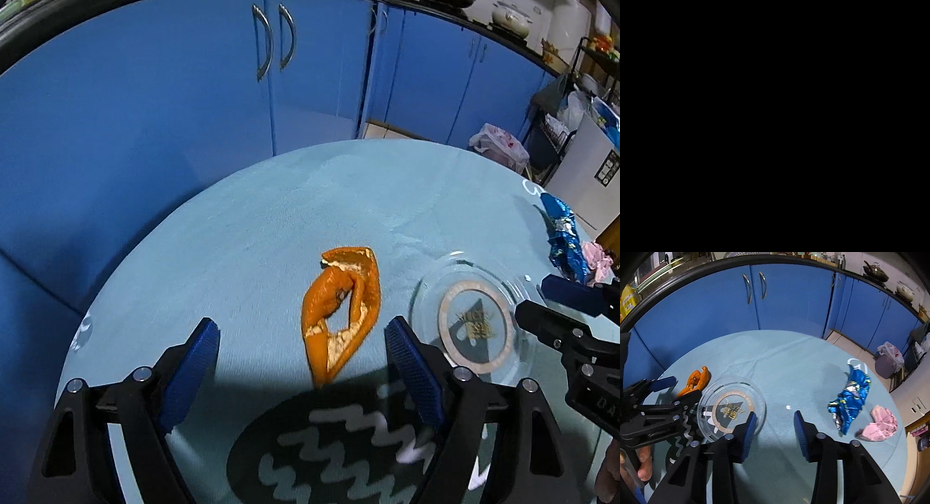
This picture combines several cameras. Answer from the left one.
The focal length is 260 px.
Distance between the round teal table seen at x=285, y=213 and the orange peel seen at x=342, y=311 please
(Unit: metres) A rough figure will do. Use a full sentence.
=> From the round teal table seen at x=285, y=213 to the orange peel seen at x=342, y=311 it is 0.08 metres.
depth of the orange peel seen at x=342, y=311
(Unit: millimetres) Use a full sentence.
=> The orange peel seen at x=342, y=311 is at a depth of 134 millimetres.
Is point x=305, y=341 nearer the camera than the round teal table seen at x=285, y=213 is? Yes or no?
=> Yes
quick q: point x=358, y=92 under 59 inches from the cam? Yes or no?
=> Yes
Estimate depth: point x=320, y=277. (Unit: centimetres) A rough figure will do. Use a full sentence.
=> Point x=320, y=277 lies at roughly 13 centimetres from the camera.
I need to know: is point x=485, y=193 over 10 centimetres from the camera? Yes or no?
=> Yes
